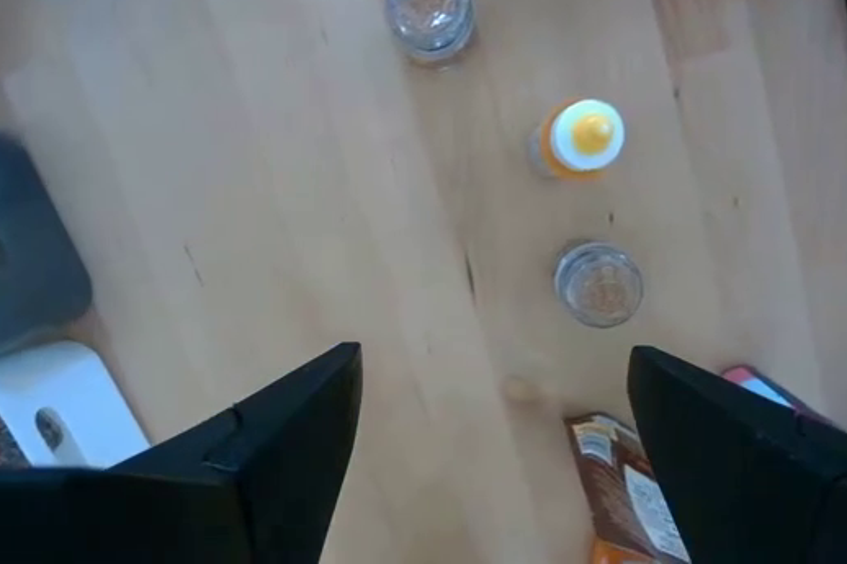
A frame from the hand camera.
Query: To line up with the brown packet, should the gripper sidestep left or right?
Result: right
Query: In what sideways direction, relative to this photo, does the yellow-capped bottle have to be moved to line up with the gripper?
Result: left
Query: quick one: in the image, would the yellow-capped bottle go down or up to get to the brown packet?
Result: down
